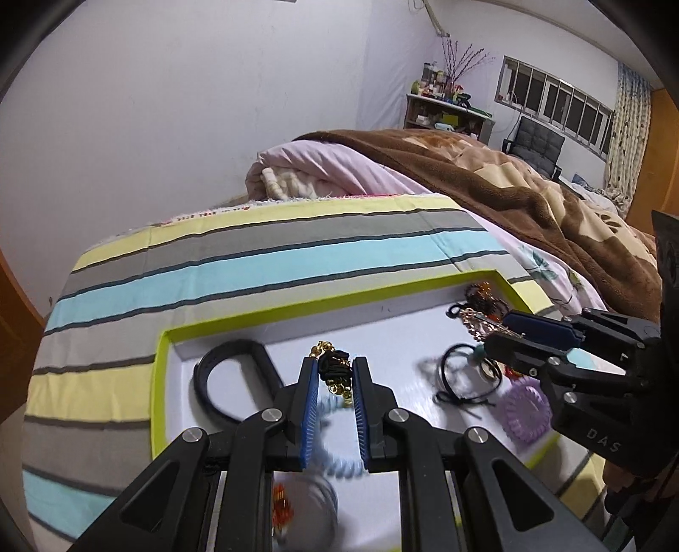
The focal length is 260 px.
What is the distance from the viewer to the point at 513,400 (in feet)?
0.49

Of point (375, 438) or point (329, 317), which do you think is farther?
point (329, 317)

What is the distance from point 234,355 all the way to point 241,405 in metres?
0.04

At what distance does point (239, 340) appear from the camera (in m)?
0.16

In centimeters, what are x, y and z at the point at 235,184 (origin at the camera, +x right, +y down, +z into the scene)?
(-50.7, -56.6, 115.5)

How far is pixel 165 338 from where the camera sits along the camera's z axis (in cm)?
14.1

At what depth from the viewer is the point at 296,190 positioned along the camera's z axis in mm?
534

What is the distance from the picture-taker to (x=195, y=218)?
0.29m

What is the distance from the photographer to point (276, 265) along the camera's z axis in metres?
0.24

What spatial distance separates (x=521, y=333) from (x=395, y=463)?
0.452 feet

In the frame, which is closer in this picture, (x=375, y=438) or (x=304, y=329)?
(x=375, y=438)

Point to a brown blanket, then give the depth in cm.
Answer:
[509,187], 51.8 cm

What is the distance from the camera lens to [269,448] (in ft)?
0.22

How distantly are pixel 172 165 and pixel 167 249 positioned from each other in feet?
3.08

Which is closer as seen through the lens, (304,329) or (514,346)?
(514,346)

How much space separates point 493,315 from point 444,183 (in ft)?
1.52

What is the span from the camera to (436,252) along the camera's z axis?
0.28 meters

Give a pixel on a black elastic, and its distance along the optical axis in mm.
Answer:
(463, 382), 169 mm

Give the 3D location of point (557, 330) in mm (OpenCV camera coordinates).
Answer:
(141, 22, 122)

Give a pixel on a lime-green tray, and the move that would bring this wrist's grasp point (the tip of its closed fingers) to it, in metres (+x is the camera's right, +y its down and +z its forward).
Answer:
[158, 382], offset (-0.103, 0.015, -0.011)

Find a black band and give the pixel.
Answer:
(229, 382)
